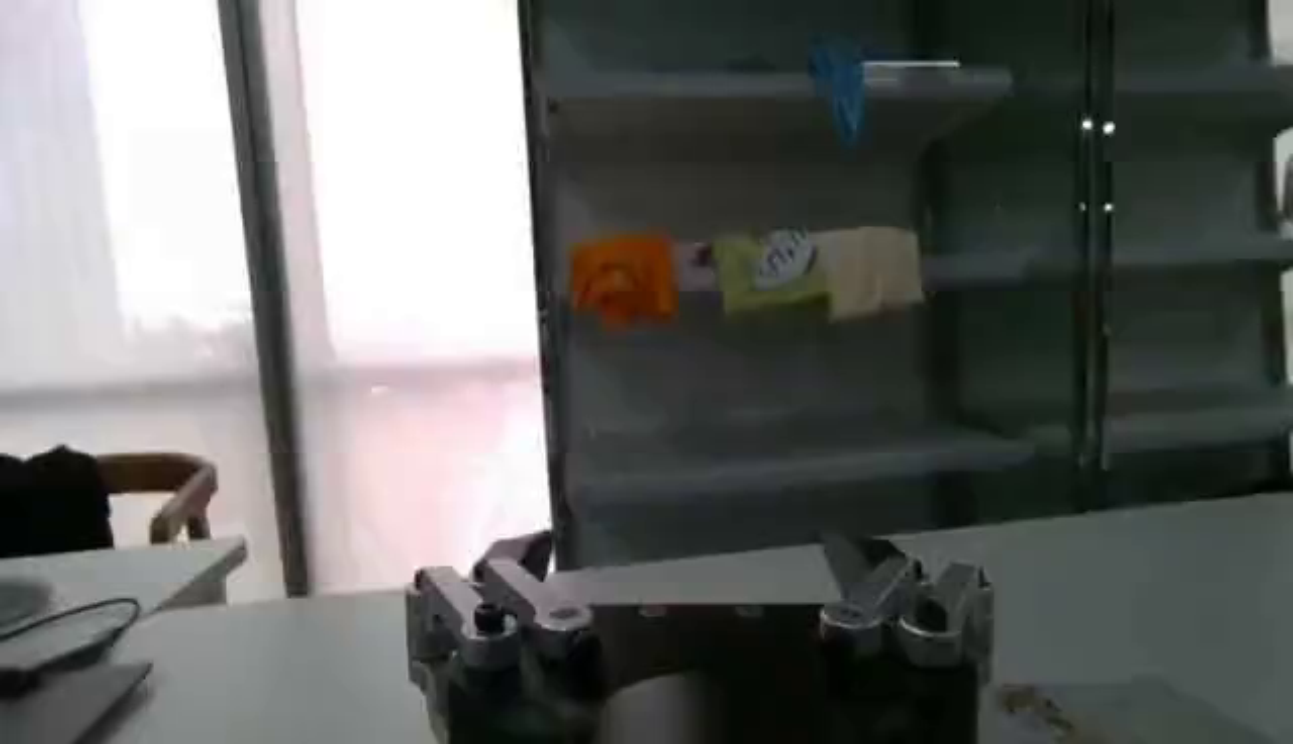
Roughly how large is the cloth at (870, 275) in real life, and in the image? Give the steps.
True size: about 15.5 cm
Edge pixels: (863, 227), (876, 311)
Size in the image = sqrt((876 - 863)^2 + (311 - 227)^2) = 85 px
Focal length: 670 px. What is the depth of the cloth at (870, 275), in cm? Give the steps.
Depth = focal length * true size / size in the image = 670 * 15.5 / 85 = 122.2 cm
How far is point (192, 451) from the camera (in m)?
1.68
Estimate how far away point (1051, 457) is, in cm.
124.5
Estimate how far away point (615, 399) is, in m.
1.53
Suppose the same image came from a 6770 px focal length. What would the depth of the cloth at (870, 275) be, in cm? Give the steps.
Depth = focal length * true size / size in the image = 6770 * 15.5 / 85 = 1234.5 cm
